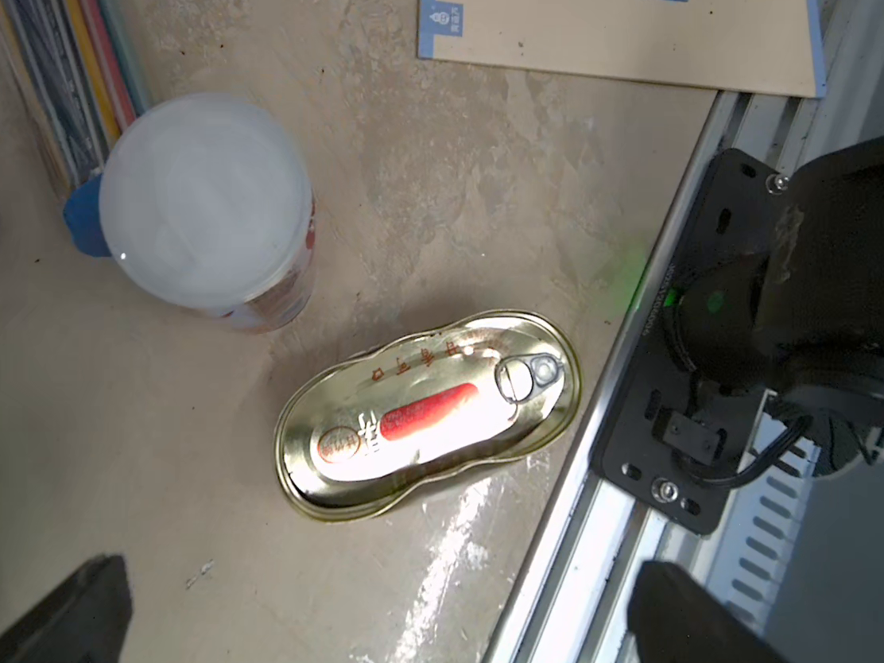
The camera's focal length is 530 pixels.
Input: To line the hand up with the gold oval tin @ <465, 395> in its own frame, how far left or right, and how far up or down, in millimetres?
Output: right 35 mm, down 65 mm
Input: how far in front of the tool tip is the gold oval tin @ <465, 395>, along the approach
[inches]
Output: 5.3 in
